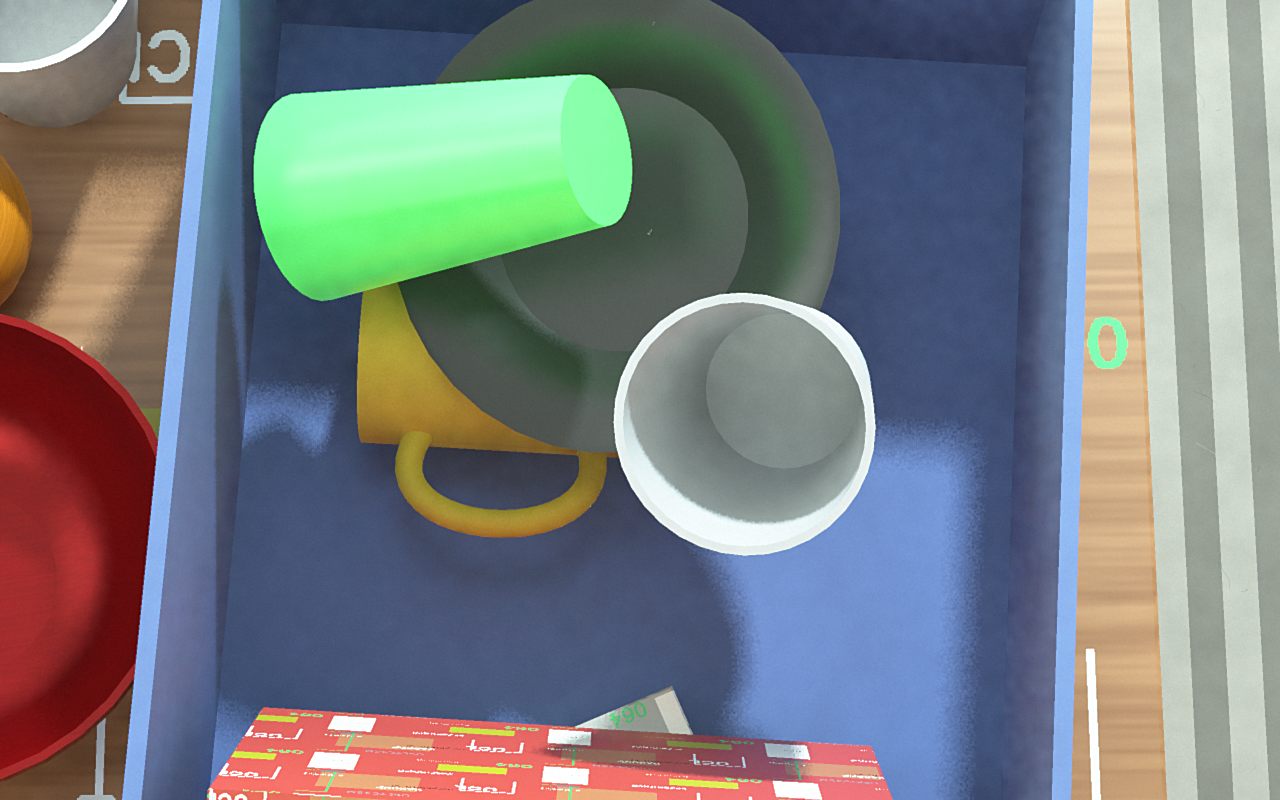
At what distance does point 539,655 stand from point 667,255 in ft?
0.54

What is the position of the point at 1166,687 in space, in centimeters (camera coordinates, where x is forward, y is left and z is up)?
(213.8, -31.6, -17.3)

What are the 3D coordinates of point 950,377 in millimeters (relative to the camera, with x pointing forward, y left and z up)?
(1339, -117, 8)

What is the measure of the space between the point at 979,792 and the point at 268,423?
0.976 ft

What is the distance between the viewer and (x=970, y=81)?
1.37 metres

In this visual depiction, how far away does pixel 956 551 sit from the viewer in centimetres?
132.1

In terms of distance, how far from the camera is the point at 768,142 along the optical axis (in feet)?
4.05

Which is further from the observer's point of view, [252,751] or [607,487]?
[607,487]

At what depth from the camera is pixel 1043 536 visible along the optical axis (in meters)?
1.20

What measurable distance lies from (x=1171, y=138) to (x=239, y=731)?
1085 mm

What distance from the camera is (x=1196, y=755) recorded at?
2.13 metres

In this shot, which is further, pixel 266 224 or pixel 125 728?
pixel 125 728

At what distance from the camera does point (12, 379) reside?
1.31 m

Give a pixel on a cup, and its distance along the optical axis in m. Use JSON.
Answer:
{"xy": [434, 176], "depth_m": 1.187}

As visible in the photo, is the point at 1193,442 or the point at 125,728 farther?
the point at 1193,442

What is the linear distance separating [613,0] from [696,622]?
0.766 ft

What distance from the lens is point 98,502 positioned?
4.310 ft

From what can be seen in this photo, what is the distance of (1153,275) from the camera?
2.21 m
